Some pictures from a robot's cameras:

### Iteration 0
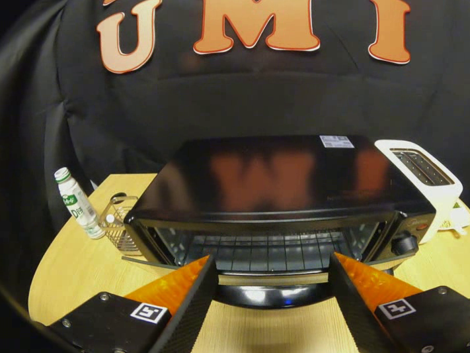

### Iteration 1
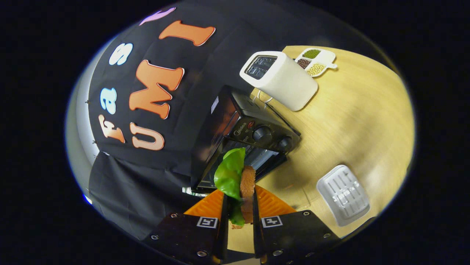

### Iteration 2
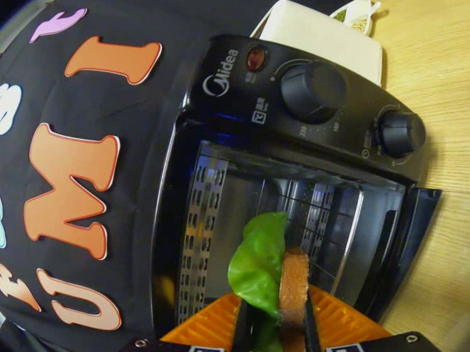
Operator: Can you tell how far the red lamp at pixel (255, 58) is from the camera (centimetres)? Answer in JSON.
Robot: {"estimate_cm": 9.6}
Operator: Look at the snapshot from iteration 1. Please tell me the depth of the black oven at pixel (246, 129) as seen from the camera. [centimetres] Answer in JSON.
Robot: {"estimate_cm": 19.1}
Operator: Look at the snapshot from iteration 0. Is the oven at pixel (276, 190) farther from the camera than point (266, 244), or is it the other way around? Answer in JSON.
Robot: {"estimate": "point (266, 244)"}
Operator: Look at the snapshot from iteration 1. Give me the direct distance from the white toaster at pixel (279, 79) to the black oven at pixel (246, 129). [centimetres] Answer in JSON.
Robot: {"estimate_cm": 13.6}
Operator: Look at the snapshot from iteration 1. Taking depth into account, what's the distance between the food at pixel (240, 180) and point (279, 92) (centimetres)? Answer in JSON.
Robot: {"estimate_cm": 21.5}
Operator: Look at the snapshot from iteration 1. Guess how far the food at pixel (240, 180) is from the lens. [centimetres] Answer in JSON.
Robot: {"estimate_cm": 12.2}
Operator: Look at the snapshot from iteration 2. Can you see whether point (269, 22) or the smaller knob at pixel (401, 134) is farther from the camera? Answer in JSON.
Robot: {"estimate": "point (269, 22)"}
